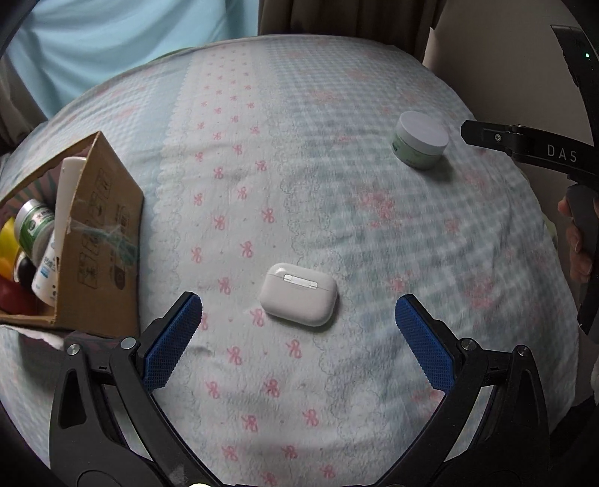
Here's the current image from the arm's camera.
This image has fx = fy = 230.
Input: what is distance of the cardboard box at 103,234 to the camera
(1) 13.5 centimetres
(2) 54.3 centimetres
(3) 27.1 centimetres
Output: 1
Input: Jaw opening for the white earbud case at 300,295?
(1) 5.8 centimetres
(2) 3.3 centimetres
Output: 1
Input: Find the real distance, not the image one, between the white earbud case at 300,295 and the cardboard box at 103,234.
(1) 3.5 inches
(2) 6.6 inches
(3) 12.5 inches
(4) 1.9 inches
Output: 2
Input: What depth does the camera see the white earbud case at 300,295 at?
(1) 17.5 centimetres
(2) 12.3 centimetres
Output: 1
